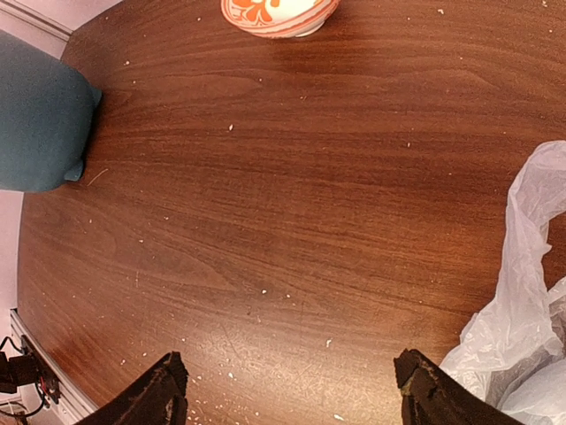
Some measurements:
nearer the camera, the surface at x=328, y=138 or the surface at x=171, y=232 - the surface at x=328, y=138
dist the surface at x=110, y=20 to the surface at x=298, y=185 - 52.3 centimetres
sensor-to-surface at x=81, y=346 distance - 34.8 centimetres
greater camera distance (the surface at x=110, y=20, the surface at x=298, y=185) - the surface at x=110, y=20
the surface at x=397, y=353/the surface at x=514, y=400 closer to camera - the surface at x=514, y=400
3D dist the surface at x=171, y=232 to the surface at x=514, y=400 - 31.5 centimetres
